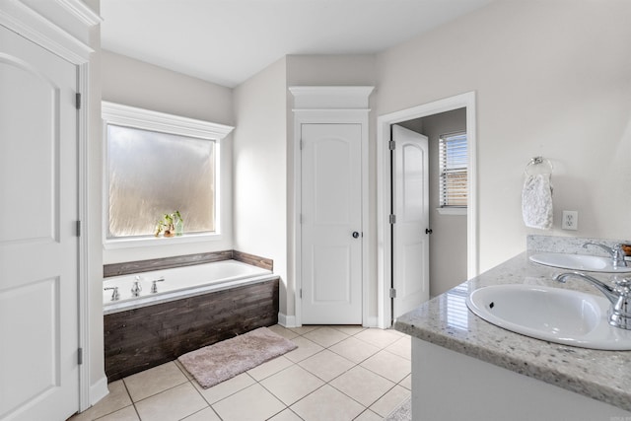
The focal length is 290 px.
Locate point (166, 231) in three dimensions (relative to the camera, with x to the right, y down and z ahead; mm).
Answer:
(-1650, 229, 3250)

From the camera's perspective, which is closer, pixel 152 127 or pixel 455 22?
pixel 455 22

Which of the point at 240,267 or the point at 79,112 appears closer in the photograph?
the point at 79,112

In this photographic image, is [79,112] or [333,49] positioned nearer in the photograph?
[79,112]

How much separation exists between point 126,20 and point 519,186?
10.5 feet

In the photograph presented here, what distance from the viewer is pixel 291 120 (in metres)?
2.88

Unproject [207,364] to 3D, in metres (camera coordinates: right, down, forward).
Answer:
(-0.81, 1.15, 2.20)

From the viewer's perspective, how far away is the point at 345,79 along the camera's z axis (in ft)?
9.33

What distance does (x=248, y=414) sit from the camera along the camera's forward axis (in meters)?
1.69

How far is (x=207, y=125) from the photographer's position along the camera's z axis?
11.2 ft

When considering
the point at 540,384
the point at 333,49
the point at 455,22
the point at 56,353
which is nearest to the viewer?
the point at 540,384

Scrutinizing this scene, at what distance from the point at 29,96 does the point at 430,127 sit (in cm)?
341

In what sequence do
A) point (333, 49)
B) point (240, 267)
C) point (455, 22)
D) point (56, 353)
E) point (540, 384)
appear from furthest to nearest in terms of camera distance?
point (240, 267), point (333, 49), point (455, 22), point (56, 353), point (540, 384)

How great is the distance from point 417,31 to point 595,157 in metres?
1.62

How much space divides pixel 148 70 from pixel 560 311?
3.75 m

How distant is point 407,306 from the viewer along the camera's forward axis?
2990 mm

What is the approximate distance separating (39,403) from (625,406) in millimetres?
2258

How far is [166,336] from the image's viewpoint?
2.25 metres

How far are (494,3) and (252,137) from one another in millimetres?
2451

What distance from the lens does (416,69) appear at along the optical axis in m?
2.53

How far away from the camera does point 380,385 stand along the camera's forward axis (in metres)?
1.94

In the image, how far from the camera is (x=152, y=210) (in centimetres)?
324

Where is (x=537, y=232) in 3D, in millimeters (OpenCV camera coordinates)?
(1421, 139, 1881)
